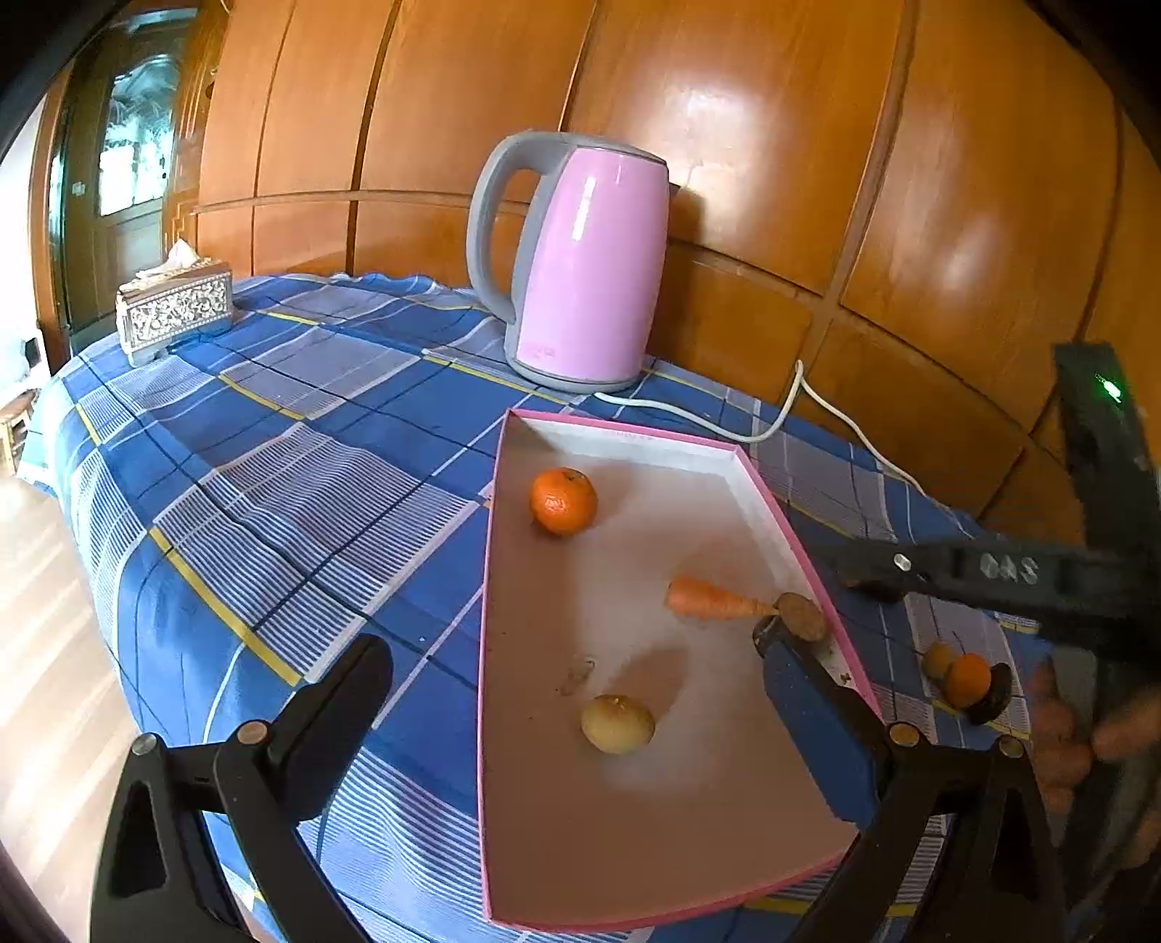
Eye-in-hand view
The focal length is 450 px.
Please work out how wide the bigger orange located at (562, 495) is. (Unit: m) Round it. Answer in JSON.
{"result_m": 0.04}
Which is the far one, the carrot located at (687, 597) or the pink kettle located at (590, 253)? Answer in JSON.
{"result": "pink kettle"}
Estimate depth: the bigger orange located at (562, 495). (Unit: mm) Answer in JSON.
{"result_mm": 244}
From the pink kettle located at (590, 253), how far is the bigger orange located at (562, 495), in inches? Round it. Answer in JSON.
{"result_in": 9}
